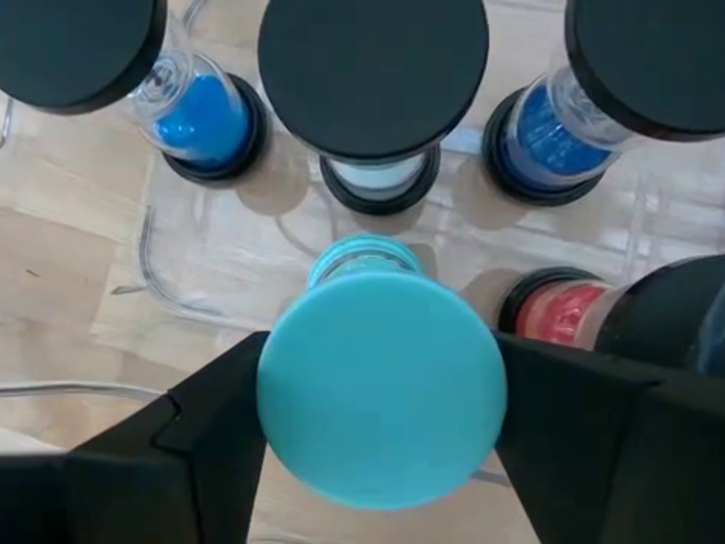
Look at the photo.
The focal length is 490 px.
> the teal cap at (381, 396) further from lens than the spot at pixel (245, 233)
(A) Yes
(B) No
B
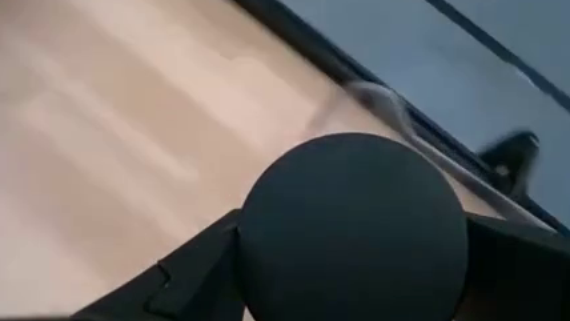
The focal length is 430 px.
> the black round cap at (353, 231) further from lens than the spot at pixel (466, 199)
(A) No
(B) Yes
A
